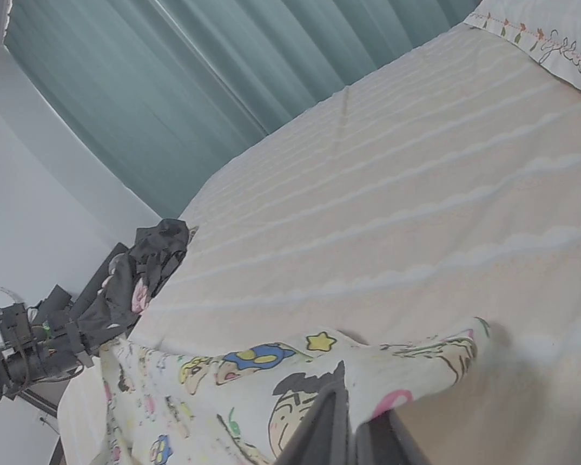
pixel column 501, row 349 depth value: 4.7 inches
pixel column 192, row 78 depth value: 61.5 inches
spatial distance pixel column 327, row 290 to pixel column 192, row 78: 68.7 inches
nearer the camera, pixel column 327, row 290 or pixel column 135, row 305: pixel column 327, row 290
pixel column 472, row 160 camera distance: 9.7 inches
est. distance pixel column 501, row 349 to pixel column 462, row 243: 3.7 inches
